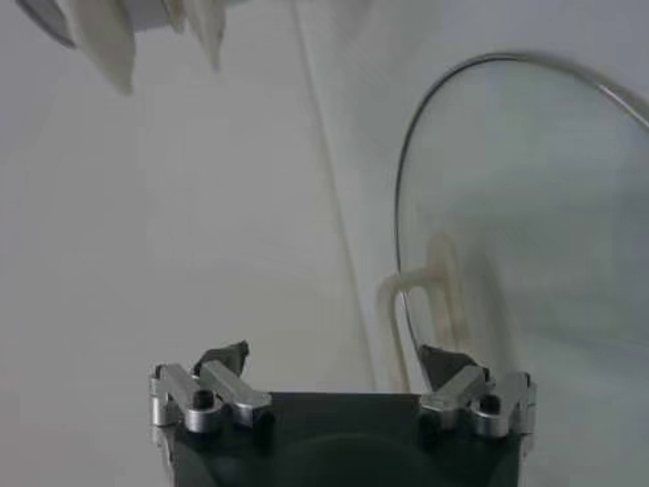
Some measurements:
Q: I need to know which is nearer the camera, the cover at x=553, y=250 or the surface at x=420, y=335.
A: the cover at x=553, y=250
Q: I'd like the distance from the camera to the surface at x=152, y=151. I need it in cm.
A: 55.7 centimetres
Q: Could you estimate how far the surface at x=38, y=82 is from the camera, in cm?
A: 53.8 centimetres
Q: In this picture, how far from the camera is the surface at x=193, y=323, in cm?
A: 56.4 centimetres
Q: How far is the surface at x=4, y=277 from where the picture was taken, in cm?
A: 53.5 centimetres
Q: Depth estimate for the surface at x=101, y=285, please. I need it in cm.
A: 55.0 centimetres
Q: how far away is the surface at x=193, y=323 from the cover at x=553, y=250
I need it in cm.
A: 47.0 centimetres
